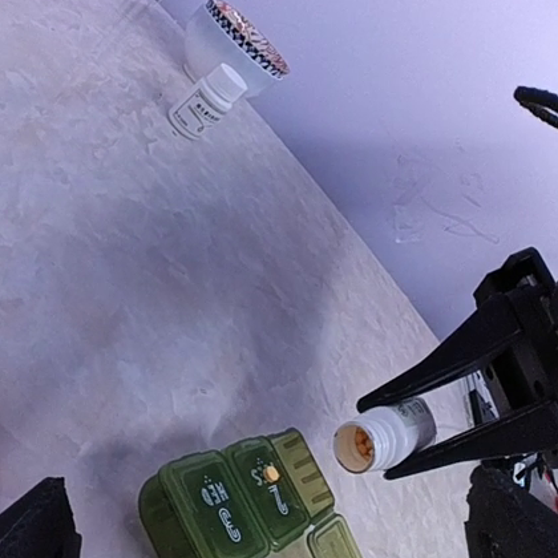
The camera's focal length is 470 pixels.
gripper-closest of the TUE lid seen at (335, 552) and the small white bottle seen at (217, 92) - The TUE lid
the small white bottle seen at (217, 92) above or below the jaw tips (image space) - Above
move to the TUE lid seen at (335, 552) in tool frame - Right by 0.028 m, down by 0.090 m, forward by 0.039 m
